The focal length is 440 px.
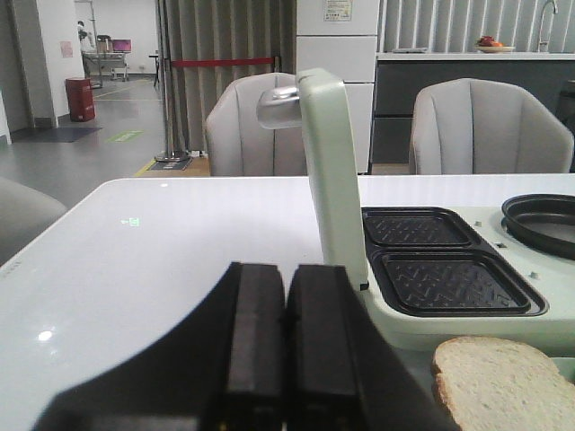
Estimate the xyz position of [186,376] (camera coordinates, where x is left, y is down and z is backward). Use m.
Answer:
(0.016, 0.029, -0.071)

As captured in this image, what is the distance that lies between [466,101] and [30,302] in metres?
1.324

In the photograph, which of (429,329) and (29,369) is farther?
(29,369)

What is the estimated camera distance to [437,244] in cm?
49.2

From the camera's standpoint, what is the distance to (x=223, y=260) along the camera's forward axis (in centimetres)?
58.4

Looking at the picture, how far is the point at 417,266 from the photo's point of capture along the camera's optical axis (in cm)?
45.3

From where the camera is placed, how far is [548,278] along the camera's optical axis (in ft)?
1.369

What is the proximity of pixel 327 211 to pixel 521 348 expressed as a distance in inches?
7.50

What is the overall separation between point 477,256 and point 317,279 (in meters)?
0.407

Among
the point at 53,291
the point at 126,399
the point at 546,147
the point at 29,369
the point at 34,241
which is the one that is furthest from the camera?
the point at 546,147

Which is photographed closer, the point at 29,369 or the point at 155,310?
the point at 29,369

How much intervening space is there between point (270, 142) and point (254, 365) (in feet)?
5.281

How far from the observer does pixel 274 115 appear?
1.191 ft

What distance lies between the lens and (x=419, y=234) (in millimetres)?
527

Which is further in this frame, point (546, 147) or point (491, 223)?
point (546, 147)

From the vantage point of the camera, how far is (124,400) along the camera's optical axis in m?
0.064

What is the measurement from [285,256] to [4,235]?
1.437ft

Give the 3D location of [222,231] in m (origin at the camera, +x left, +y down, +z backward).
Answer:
(0.101, 0.055, -0.675)

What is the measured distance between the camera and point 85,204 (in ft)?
2.593

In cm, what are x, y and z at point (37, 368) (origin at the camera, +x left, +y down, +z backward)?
(22.3, 15.4, -39.4)

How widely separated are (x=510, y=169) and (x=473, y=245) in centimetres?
104.8

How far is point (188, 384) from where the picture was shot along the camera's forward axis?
2.72 inches

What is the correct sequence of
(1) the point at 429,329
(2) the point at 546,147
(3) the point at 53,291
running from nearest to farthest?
1. (1) the point at 429,329
2. (3) the point at 53,291
3. (2) the point at 546,147
